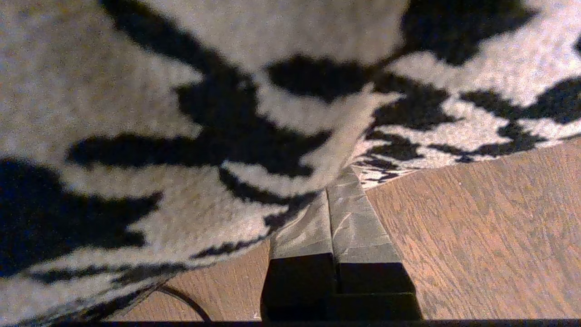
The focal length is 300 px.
Input: Less than 20 cm from the camera: is that where the spot at pixel (190,304) is?
A) Yes
B) No
Output: B
Input: the depth at the spot at pixel (568,182)?
A) 61 cm
B) 41 cm
Output: A
Input: Please give distance of the spot at pixel (509,261) from the spot at pixel (517,243).
A) 14 cm
B) 8 cm
C) 4 cm
D) 25 cm
Output: C
Input: So how far away from us is the spot at pixel (517,243) in this picture?
A) 54 cm
B) 31 cm
Output: A
Input: What's the depth to the spot at pixel (509,261)?
A) 53 cm
B) 112 cm
Output: A
Input: From where this photo was taken, how far away is the spot at pixel (427,280)?
A) 27 cm
B) 49 cm
C) 91 cm
Output: B
Input: I want to know how far the spot at pixel (540,154) is from the camera.
A) 111 cm
B) 62 cm
Output: B
